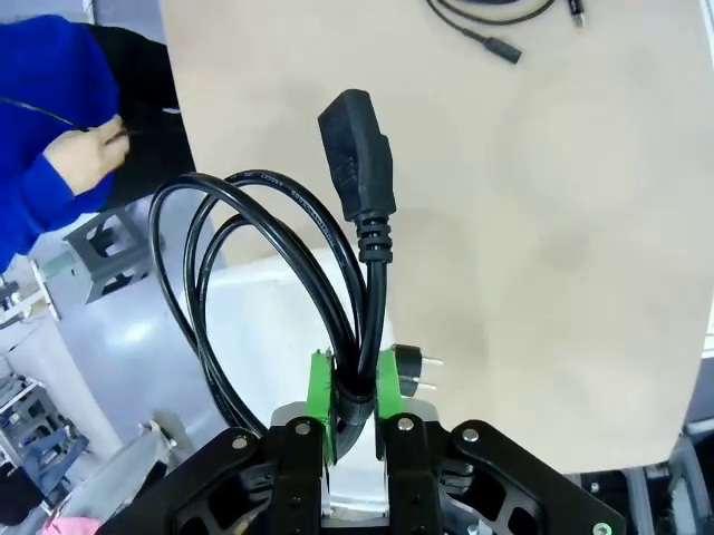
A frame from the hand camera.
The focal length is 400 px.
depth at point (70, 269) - 144.4 cm
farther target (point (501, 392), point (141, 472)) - point (141, 472)
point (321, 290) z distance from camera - 14.3 cm
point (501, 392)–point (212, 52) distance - 53.8 cm
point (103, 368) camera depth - 248.0 cm
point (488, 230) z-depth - 39.3 cm
